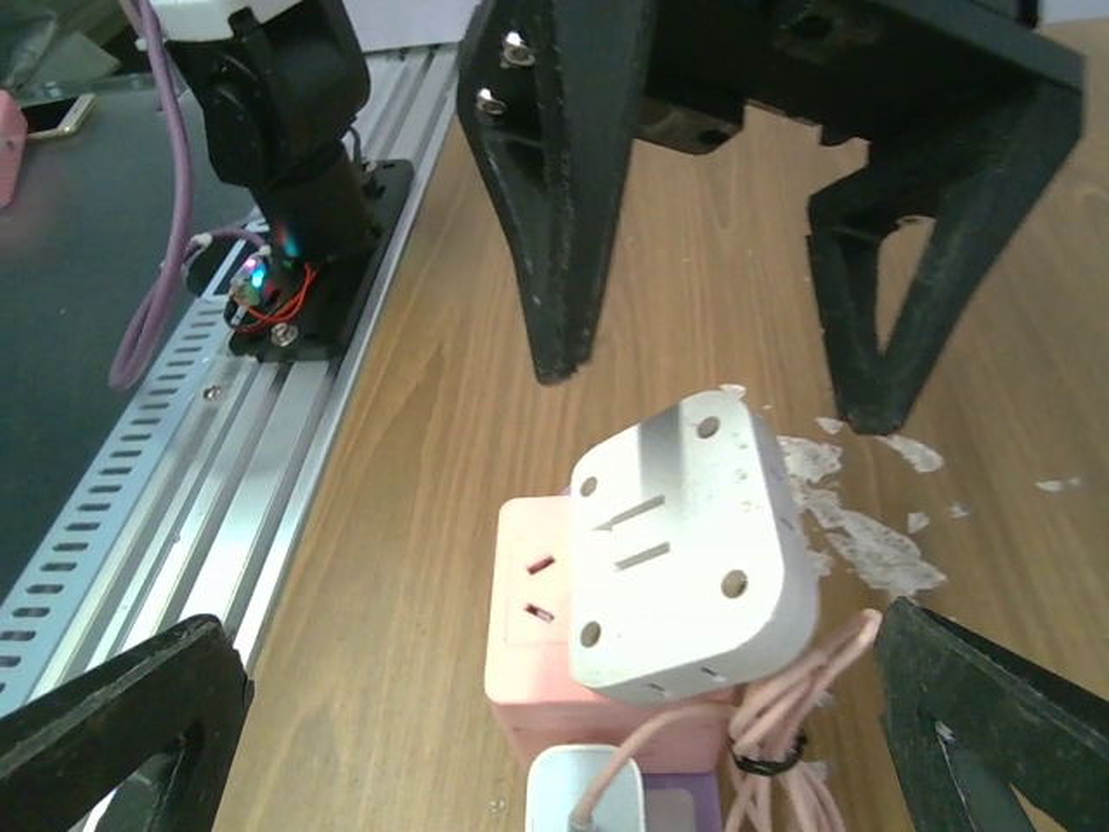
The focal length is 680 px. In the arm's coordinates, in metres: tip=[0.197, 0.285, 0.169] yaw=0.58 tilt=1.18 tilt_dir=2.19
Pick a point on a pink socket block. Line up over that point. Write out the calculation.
Pink socket block: at (541, 709)
Where the gripper would land: (593, 777)
Offset right in the picture ~ -0.012 m
Offset up in the picture ~ 0.015 m
Picture right, in the arm's axes = (cos(yaw), sin(yaw)) = (cos(0.58), sin(0.58)) = (0.836, 0.548)
Picture up, in the arm's axes = (-sin(yaw), cos(yaw)) = (-0.548, 0.836)
Move = offset right * picture right + offset up * picture up = -0.012 * (0.836, 0.548) + 0.015 * (-0.548, 0.836) = (-0.018, 0.006) m
Goal = tip + move = (0.197, 0.285) + (-0.018, 0.006) = (0.179, 0.291) m
Distance to move = sqrt((-0.018)**2 + 0.006**2) = 0.019 m
Lined up before the move (within 0.02 m)? 0.019 < 0.02, so yes
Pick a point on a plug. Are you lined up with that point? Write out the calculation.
Plug: at (695, 598)
Where the gripper would land: (593, 777)
Offset right in the picture ~ 0.024 m
Offset up in the picture ~ 0.024 m
Picture right, in the arm's axes = (cos(yaw), sin(yaw)) = (cos(0.58), sin(0.58)) = (0.836, 0.548)
Picture up, in the arm's axes = (-sin(yaw), cos(yaw)) = (-0.548, 0.836)
Move = offset right * picture right + offset up * picture up = 0.024 * (0.836, 0.548) + 0.024 * (-0.548, 0.836) = (0.007, 0.033) m
Goal = tip + move = (0.197, 0.285) + (0.007, 0.033) = (0.204, 0.318) m
Distance to move = sqrt(0.007**2 + 0.033**2) = 0.034 m
Lined up (within 0.02 m)? 0.034 >= 0.02, so no
